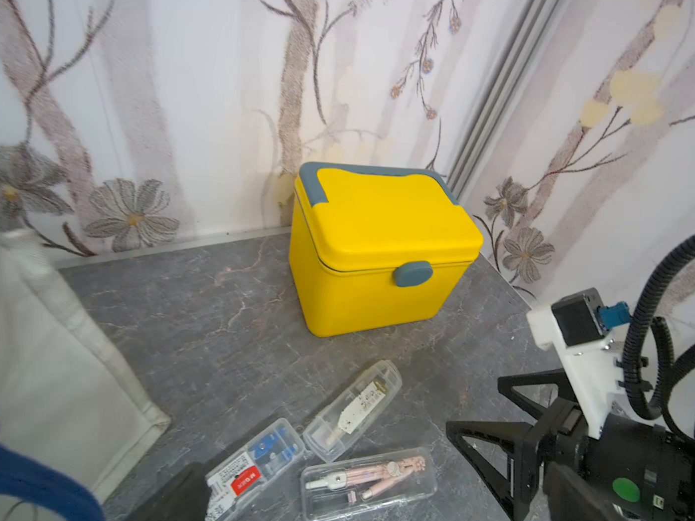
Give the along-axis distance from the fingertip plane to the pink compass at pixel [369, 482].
roughly 15.6 centimetres
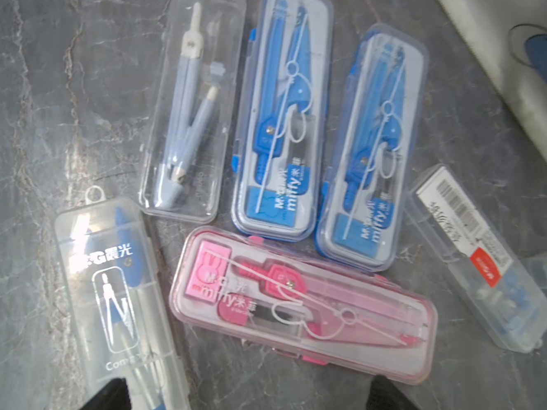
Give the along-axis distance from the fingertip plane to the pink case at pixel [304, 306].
roughly 6.4 centimetres
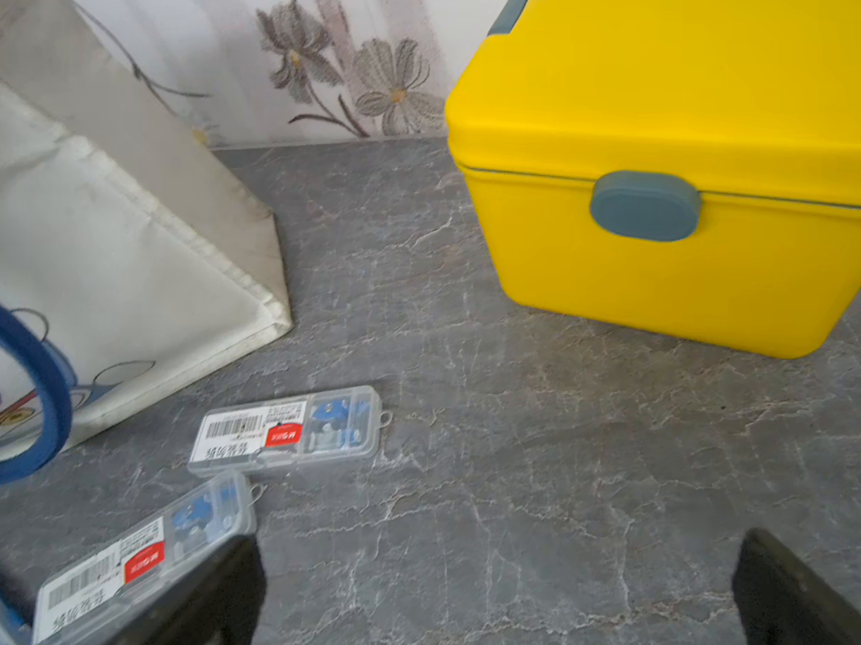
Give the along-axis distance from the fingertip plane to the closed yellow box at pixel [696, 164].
roughly 13.3 centimetres
